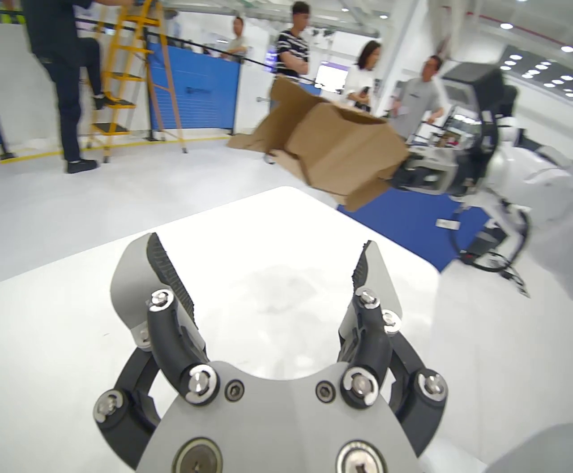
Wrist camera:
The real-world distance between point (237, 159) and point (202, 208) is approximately 1.4 m.
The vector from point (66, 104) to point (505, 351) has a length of 3.5 m.
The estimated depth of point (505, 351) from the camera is 1.3 m.
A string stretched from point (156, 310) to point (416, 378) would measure 0.1 m.
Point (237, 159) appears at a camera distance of 2.8 m.
